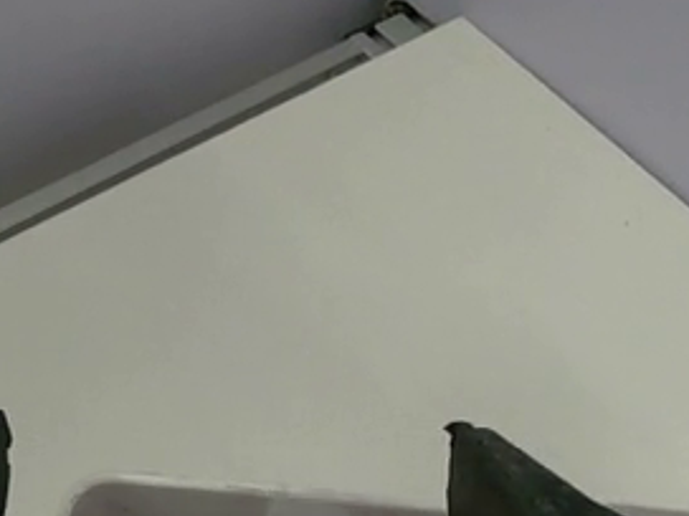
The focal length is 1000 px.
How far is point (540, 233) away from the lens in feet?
1.431

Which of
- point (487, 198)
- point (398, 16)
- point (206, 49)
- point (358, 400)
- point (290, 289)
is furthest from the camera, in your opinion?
point (398, 16)

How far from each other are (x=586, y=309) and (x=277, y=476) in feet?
0.510

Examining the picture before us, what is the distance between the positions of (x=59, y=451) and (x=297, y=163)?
16.7cm

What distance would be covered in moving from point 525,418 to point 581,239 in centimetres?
10.1

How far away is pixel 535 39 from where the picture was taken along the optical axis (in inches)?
19.50

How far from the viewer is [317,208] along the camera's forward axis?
415 mm

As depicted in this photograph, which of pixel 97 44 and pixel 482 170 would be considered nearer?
pixel 97 44

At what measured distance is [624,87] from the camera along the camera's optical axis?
0.472 metres

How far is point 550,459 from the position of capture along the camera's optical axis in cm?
36.6

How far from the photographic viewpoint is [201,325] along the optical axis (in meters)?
0.365

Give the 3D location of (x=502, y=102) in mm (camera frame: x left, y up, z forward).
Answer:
(-74, 73, 484)

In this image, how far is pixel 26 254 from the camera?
1.197 ft

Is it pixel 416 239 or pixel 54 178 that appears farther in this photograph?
pixel 54 178

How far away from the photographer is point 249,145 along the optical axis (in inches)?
16.87

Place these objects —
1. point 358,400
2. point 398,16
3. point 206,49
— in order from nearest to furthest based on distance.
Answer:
point 358,400
point 206,49
point 398,16

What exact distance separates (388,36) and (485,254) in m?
0.153

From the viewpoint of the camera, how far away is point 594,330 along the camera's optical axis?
1.345ft

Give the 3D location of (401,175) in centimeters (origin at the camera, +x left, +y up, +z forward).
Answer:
(-2.4, 3.5, 43.8)

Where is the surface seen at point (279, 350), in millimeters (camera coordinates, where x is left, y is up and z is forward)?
(24, -34, 366)

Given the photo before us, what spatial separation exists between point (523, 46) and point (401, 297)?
0.171m

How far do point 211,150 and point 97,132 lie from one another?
7.1cm

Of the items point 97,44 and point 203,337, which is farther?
point 97,44
